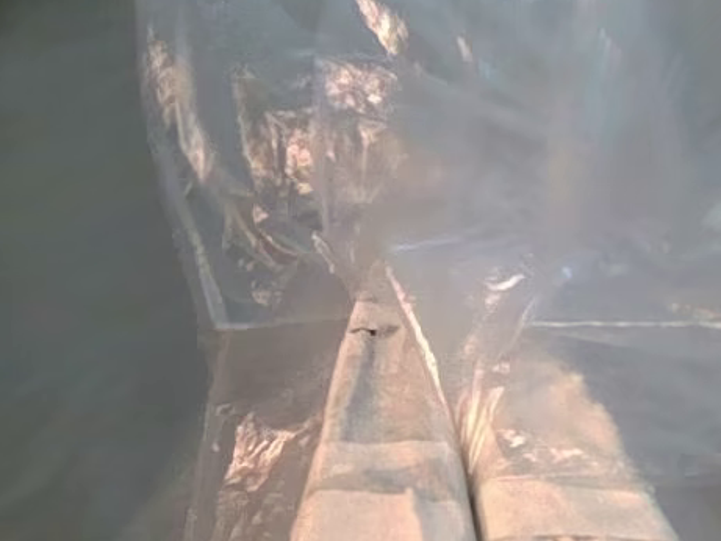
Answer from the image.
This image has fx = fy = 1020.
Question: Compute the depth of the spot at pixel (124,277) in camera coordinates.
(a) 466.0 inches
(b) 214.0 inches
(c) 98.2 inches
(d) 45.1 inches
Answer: (d)

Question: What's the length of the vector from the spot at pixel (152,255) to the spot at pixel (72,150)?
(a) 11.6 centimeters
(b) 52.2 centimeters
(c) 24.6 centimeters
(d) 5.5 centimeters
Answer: (c)

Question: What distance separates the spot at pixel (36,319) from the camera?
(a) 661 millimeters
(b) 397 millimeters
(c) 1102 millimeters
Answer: (c)

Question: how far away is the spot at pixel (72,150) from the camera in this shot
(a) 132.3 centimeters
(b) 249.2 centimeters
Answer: (a)

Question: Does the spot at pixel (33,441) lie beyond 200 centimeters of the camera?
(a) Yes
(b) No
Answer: (b)

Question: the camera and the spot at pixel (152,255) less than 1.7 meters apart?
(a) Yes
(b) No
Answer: (a)

